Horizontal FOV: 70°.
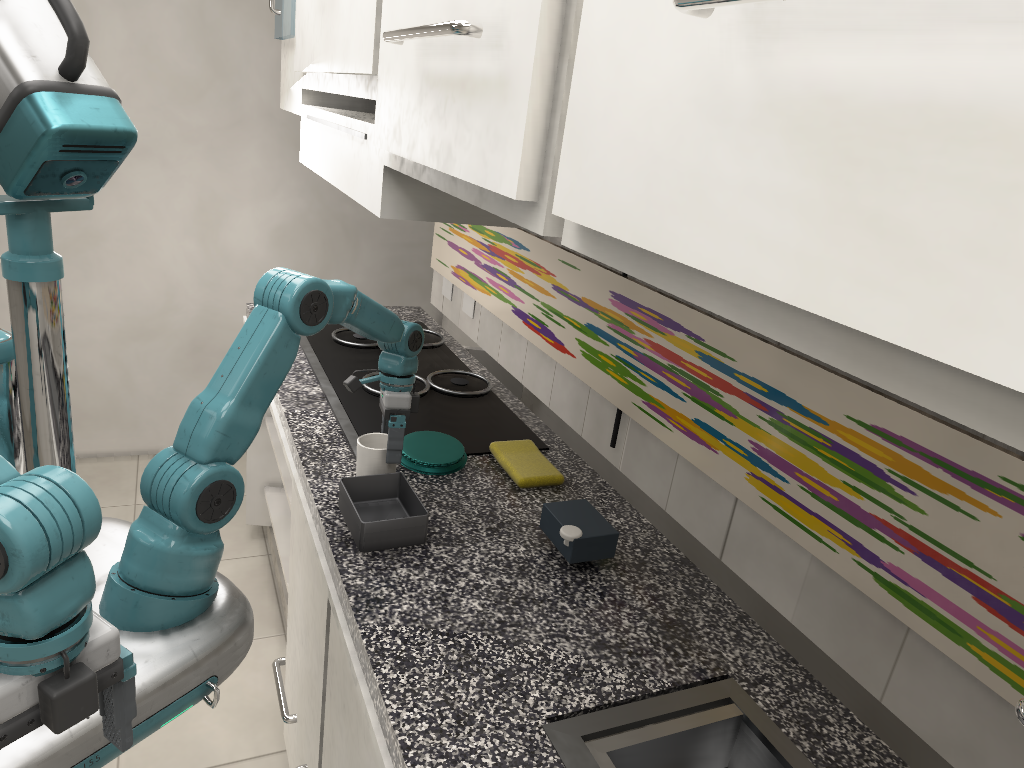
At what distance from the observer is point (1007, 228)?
0.30 metres

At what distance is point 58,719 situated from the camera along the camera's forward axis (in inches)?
20.22

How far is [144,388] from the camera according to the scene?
10.375 ft

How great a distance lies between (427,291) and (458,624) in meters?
2.58

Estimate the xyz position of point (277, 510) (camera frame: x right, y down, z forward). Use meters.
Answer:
(-0.816, 0.440, 2.544)

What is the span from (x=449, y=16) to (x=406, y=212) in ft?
1.49

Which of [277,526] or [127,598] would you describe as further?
[277,526]

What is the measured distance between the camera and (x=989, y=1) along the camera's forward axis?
11.84 inches

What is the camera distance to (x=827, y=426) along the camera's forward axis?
3.642ft

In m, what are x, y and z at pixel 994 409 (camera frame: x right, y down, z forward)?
(0.216, 0.011, 0.328)

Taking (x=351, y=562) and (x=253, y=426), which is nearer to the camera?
(x=253, y=426)

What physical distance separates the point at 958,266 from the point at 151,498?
105.4 cm

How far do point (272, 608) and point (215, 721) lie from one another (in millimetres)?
483

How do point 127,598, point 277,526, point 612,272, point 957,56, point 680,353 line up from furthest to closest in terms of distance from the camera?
point 277,526 > point 612,272 > point 680,353 > point 127,598 > point 957,56

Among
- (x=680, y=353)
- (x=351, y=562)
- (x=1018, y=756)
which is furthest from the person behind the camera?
(x=680, y=353)

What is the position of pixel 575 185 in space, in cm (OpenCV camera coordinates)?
(5.3, -16.6, 61.0)

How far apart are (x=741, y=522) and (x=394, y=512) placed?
2.063 feet

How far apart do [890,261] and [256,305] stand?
96.8 cm

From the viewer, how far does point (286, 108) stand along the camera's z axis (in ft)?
7.29

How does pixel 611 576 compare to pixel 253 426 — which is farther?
pixel 611 576

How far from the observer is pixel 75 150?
2.323 feet

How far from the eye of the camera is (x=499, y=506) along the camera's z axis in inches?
56.46

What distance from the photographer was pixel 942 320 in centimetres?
32.3
